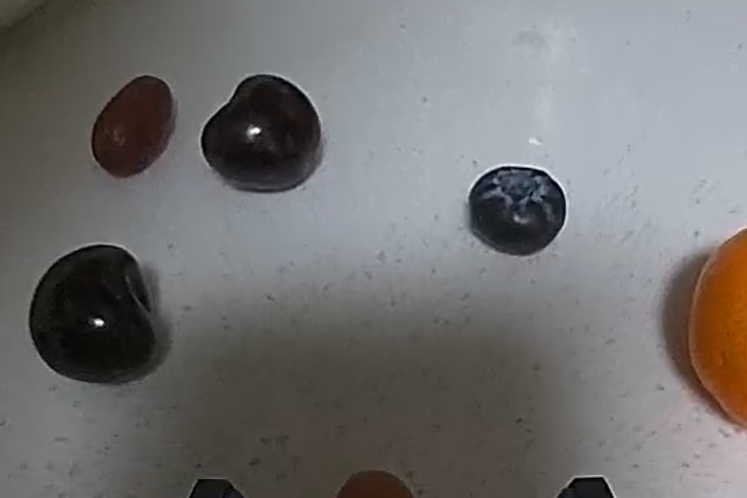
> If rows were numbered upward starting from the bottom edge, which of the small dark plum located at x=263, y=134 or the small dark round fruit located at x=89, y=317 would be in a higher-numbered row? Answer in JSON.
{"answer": "the small dark plum"}
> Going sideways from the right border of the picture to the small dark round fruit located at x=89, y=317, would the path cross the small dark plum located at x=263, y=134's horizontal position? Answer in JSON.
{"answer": "yes"}
